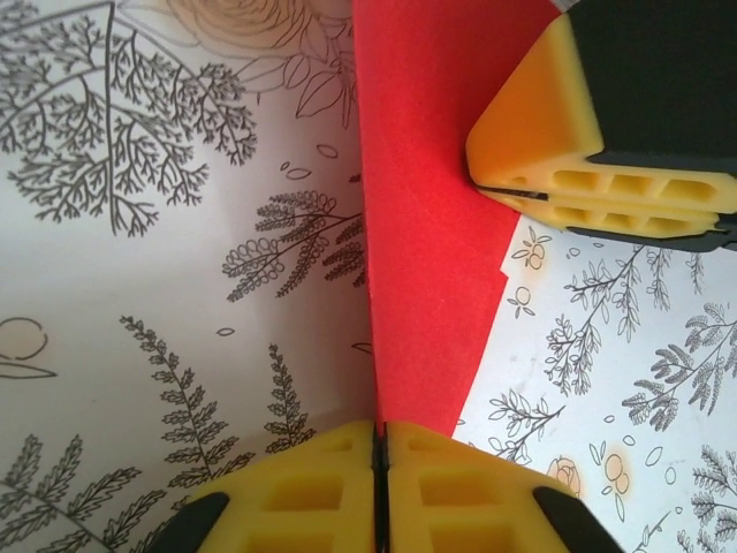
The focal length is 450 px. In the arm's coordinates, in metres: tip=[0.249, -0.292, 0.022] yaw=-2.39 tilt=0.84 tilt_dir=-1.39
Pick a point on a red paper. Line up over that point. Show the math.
Red paper: at (433, 58)
Spot straight below the gripper: (360, 437)
Offset right in the picture ≈ 0.021 m
Offset up in the picture ≈ 0.102 m
Picture right, in the arm's axes = (cos(yaw), sin(yaw)) = (cos(-2.39), sin(-2.39)) = (-0.731, -0.683)
Picture up, in the arm's axes = (-sin(yaw), cos(yaw)) = (0.683, -0.731)
Move = offset right * picture right + offset up * picture up = 0.021 * (-0.731, -0.683) + 0.102 * (0.683, -0.731) = (0.054, -0.089) m
Goal = tip + move = (0.249, -0.292) + (0.054, -0.089) = (0.303, -0.381) m
Length of the move = sqrt(0.054^2 + (-0.089)^2) = 0.104 m
Lined up to begin with (within 0.02 m)? 0.104 >= 0.02, so no
